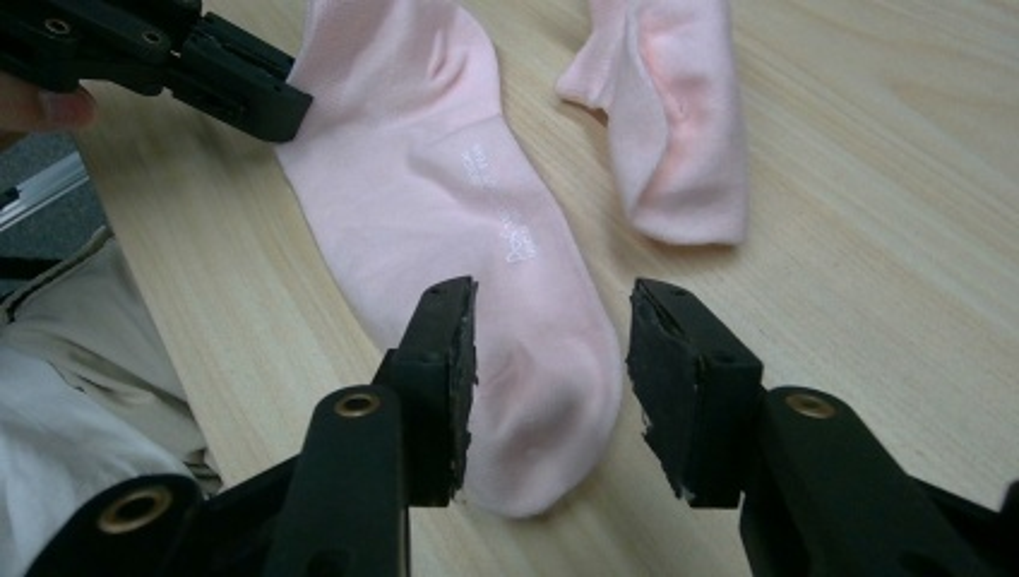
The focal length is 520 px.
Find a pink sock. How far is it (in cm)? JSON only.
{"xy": [428, 207], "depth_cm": 17.6}
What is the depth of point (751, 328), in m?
0.14
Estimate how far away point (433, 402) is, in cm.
7.4
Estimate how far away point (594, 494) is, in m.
0.13
